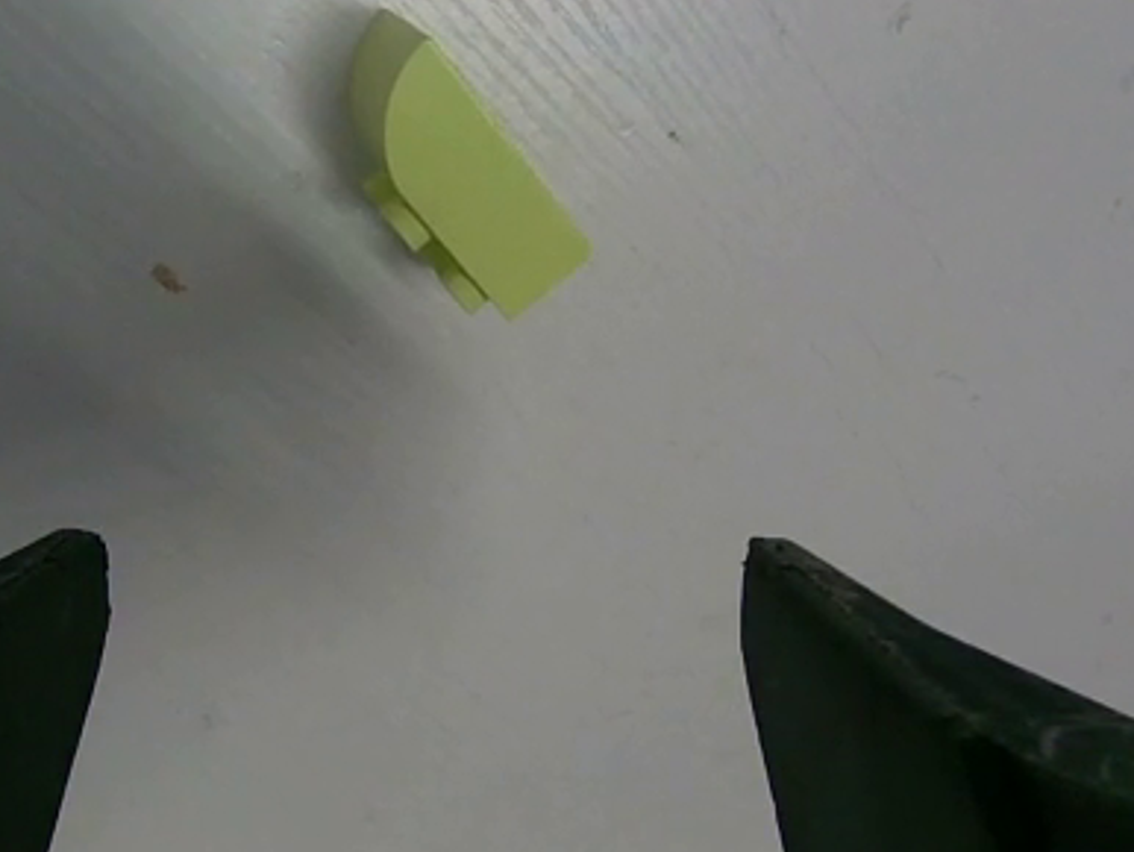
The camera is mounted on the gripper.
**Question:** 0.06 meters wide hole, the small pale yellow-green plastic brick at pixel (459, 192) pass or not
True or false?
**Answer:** true

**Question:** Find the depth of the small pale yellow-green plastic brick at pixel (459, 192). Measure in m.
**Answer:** From where the picture was taken, the small pale yellow-green plastic brick at pixel (459, 192) is about 0.188 meters away.

